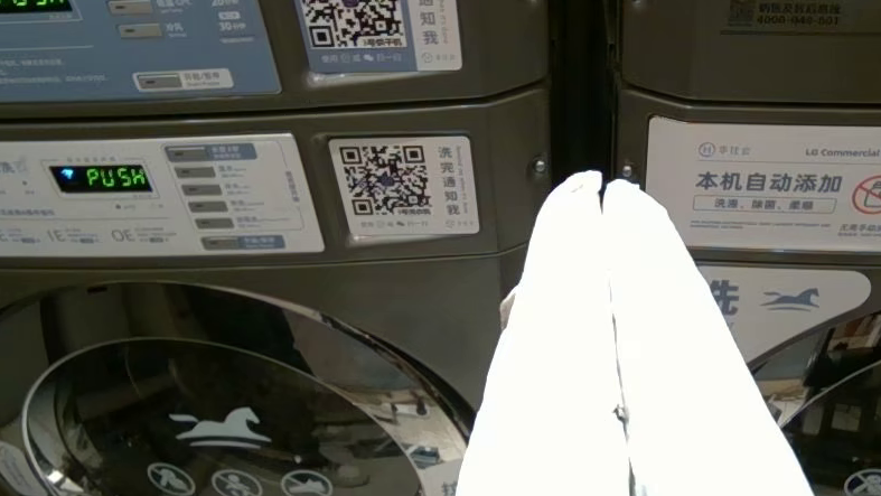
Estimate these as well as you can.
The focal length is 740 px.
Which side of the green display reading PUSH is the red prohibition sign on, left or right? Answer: right
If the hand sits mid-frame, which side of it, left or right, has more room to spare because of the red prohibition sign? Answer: left
